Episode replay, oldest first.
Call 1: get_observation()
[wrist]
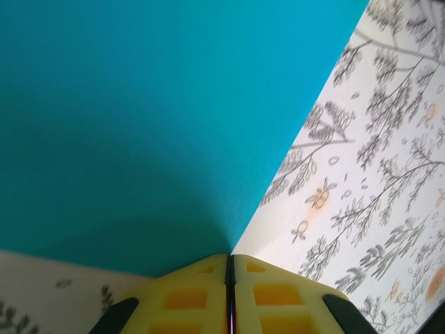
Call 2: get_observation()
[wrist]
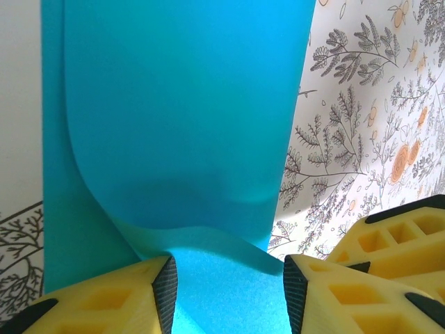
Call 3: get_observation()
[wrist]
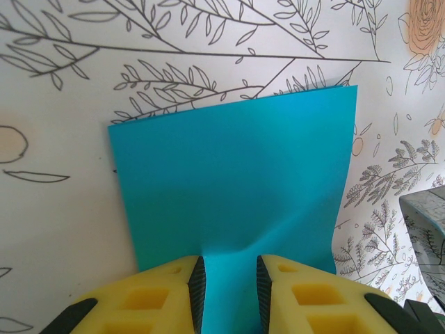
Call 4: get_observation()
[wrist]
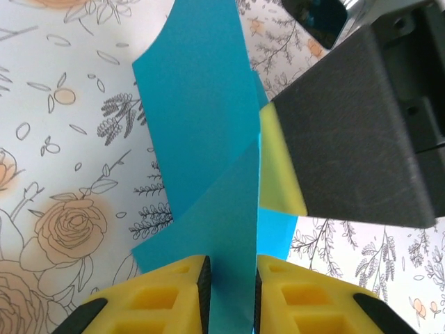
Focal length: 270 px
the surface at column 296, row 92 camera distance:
0.079 m
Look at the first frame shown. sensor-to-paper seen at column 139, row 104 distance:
0.064 m
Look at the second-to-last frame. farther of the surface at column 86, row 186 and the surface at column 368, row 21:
The surface at column 368, row 21
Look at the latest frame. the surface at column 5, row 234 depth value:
0.105 m
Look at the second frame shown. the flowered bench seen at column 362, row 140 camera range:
0.185 m
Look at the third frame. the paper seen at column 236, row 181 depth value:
0.092 m
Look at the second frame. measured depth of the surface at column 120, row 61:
0.070 m
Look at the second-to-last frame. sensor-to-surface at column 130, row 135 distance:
0.069 m
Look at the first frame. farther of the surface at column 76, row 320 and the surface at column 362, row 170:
The surface at column 362, row 170
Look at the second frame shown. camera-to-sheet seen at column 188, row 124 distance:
0.089 m
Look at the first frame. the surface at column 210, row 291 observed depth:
0.067 m
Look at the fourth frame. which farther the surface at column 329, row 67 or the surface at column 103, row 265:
The surface at column 103, row 265
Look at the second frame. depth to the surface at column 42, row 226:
0.068 m
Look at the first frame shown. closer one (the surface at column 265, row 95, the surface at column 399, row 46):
The surface at column 265, row 95
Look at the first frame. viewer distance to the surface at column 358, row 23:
0.098 m
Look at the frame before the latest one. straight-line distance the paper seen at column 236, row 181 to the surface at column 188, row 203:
0.018 m
